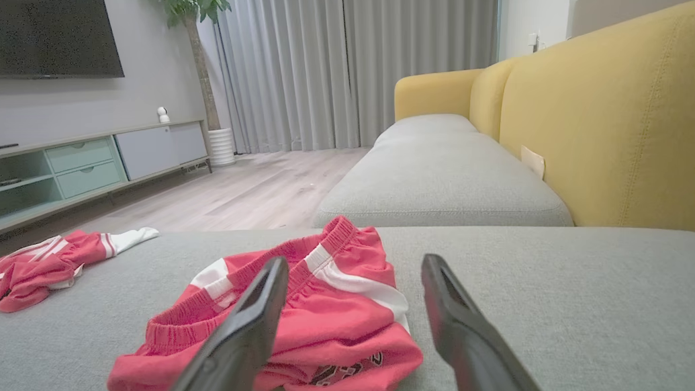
Measured from the camera, point (x=326, y=181) sits behind point (x=595, y=338) by 2.3m.
The estimated depth of point (x=274, y=155) from the camera is 4.0m.
Point (x=326, y=181) and point (x=230, y=14) sit about 2.7m from each other.
From the camera's viewpoint, the closer of point (x=665, y=336) and point (x=25, y=174) is point (x=665, y=336).
From the lens, point (x=230, y=14) is about 4.0m away.
From where the picture was taken, point (x=392, y=4) is about 3.6m away.
